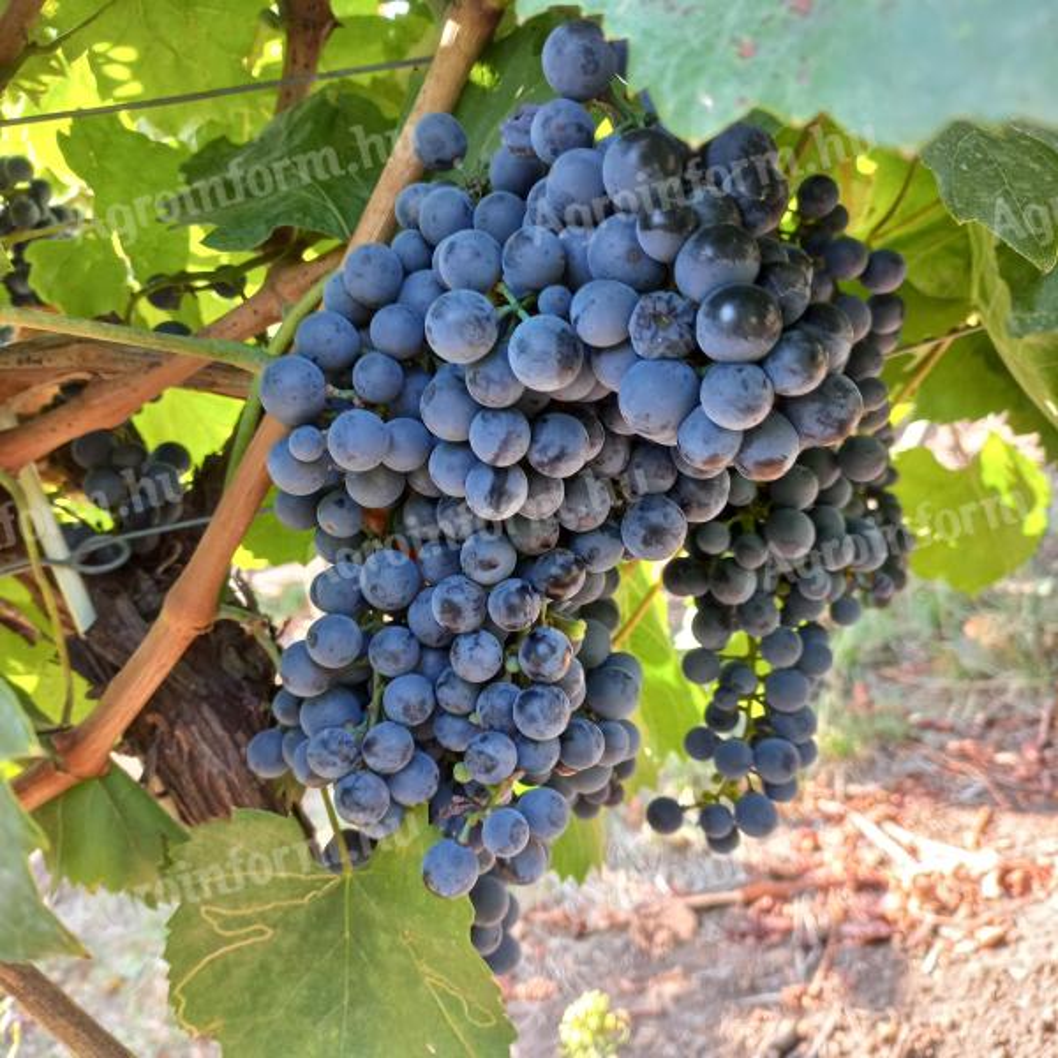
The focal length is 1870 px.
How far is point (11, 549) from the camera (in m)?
0.561
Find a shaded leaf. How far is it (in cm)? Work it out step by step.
Pixel: (325, 949)
Edges: (180, 907), (501, 1005)
Size in the image = √((501 − 180)² + (1005 − 907)²) = 336 px
Actual size ≈ 8.7 cm
Distance = focal length × actual size ÷ size in the image = 1870 × 8.7 ÷ 336 = 48.4 cm
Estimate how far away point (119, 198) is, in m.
0.599
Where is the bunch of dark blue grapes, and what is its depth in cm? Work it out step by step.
Pixel: (531, 459)
Edges: (369, 854), (658, 127)
Size in the image = √((658 − 369)² + (854 − 127)²) = 782 px
Actual size ≈ 17.8 cm
Distance = focal length × actual size ÷ size in the image = 1870 × 17.8 ÷ 782 = 42.6 cm
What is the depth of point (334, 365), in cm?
43.5
